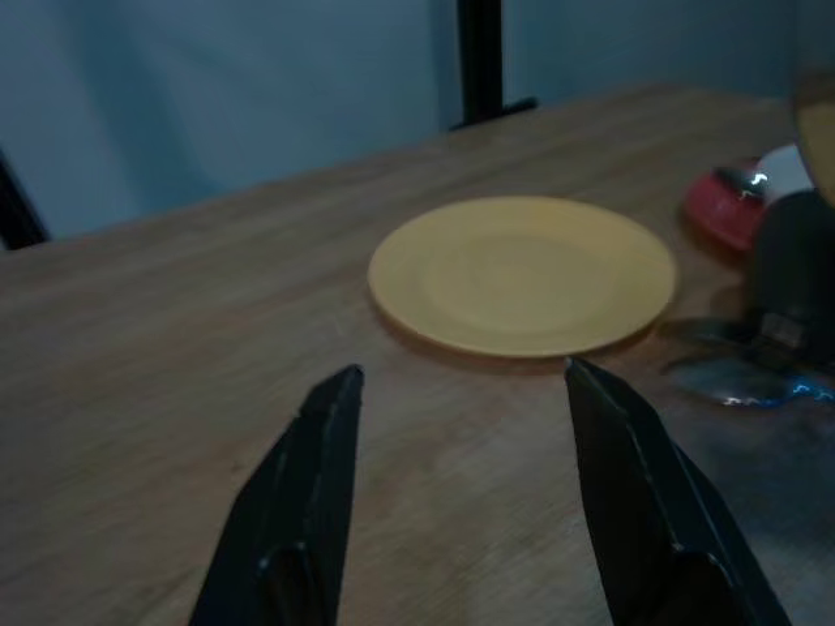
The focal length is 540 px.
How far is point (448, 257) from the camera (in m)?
0.41
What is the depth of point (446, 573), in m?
0.21
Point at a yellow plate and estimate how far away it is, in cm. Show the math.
Location: (502, 277)
Edge pixels: (369, 277), (675, 277)
Size in pixels = 675 − 369 = 306 px
Actual size ≈ 20.4 cm
Depth = focal length × actual size / size in pixels = 540 × 20.4 / 306 = 36.0 cm
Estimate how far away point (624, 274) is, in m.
0.36
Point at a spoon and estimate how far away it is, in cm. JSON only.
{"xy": [728, 381], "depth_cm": 28.1}
